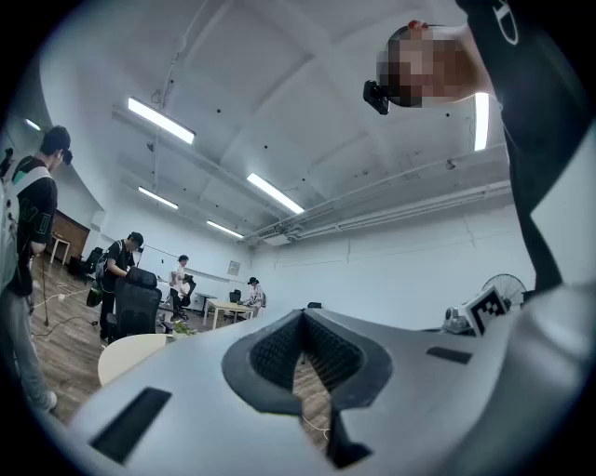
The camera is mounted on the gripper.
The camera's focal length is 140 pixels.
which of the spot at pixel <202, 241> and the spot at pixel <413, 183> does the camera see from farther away The spot at pixel <202, 241>
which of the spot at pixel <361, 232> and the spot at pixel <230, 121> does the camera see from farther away The spot at pixel <361, 232>
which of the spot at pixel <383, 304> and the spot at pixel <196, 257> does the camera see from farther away The spot at pixel <196, 257>
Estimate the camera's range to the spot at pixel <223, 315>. 447 centimeters
